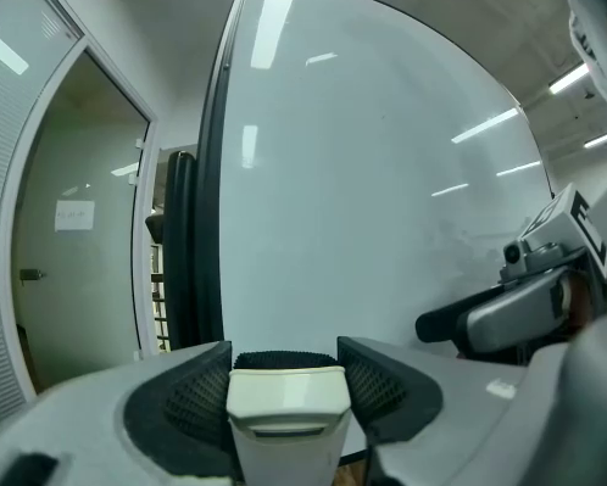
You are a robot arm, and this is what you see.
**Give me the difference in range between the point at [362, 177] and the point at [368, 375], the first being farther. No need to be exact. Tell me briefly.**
by 9 centimeters

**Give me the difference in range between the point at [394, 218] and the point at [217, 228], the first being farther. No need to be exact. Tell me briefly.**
by 4 centimeters

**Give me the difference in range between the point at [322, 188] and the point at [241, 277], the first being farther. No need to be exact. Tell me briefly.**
by 2 centimeters

